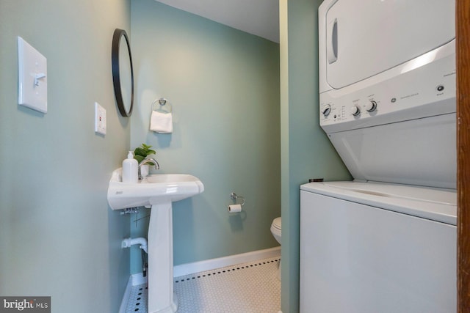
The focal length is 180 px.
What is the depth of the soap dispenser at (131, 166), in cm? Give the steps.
Edge pixels: (131, 150), (129, 182)
Real span ≈ 18.9 cm
Span in pixels = sqrt((131 - 129)^2 + (182 - 150)^2) = 32 px
Distance from the camera = focal length * real span / span in pixels = 180 * 18.9 / 32 = 106.3 cm
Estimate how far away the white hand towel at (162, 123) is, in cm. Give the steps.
Edge pixels: (149, 122), (172, 122)
Real span ≈ 19.8 cm
Span in pixels = 172 - 149 = 23 px
Distance from the camera = focal length * real span / span in pixels = 180 * 19.8 / 23 = 155.0 cm
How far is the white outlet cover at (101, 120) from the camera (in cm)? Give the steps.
Edge pixels: (99, 104), (99, 134)
Real span ≈ 13.7 cm
Span in pixels = 134 - 104 = 30 px
Distance from the camera = focal length * real span / span in pixels = 180 * 13.7 / 30 = 82.2 cm
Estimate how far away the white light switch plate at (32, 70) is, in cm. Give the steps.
Edge pixels: (18, 36), (45, 113)
Real span ≈ 18.1 cm
Span in pixels = sqrt((45 - 18)^2 + (113 - 36)^2) = 82 px
Distance from the camera = focal length * real span / span in pixels = 180 * 18.1 / 82 = 39.7 cm
